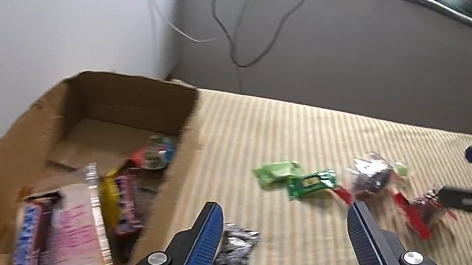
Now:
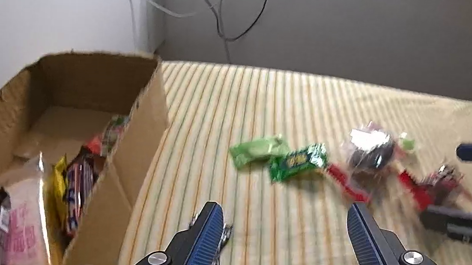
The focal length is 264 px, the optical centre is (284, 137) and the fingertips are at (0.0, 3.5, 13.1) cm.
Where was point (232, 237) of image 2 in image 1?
[259, 241]
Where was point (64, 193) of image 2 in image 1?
[116, 199]
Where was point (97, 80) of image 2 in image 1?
[136, 100]
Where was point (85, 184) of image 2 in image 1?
[135, 192]
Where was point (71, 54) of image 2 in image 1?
[111, 73]
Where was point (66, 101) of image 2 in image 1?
[100, 115]
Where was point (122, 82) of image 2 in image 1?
[159, 104]
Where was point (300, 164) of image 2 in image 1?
[313, 185]
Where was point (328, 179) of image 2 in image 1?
[336, 198]
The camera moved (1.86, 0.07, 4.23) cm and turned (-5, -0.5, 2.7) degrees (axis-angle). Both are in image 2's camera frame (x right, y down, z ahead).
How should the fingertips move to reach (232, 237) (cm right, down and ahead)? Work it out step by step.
Same point in image 1: (259, 241)
Lens distortion: small
Corrected for the turn = (259, 241) rotated by (5, 0.5, -2.7) degrees = (266, 216)
Shift in x = 266 − 232 = 34 px
Pixels from centre = 266 − 284 = -18 px
Depth = (focal length × move right − pixels from centre × move ahead) / shift = (264 × 1.86 − (-18) × 4.23) / 34 = (491.04 − (-76.14)) / 34 = 567.18 / 34 = 16.7 cm
Right of the camera ≈ -3.6 cm
Down from the camera ≈ 6.7 cm
Offset = (right, down, depth) − fingertips = (-3.6, 6.7, 16.7) − (0.0, 3.5, 13.1) = (-3.6, 3.2, 3.6) cm
Is that point where the fingertips would close? no
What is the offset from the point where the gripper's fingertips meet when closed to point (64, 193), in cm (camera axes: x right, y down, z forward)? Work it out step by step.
Same point in image 1: (116, 199)
Lens distortion: too large to triangulate
Depth by eye ≈ 11.6 cm
Right of the camera ≈ -13.4 cm
Down from the camera ≈ 3.4 cm
Offset = (right, down, depth) − fingertips = (-13.4, 3.4, 11.6) − (0.0, 3.5, 13.1) = (-13.4, -0.1, -1.5) cm
Is that point where the fingertips would close? no
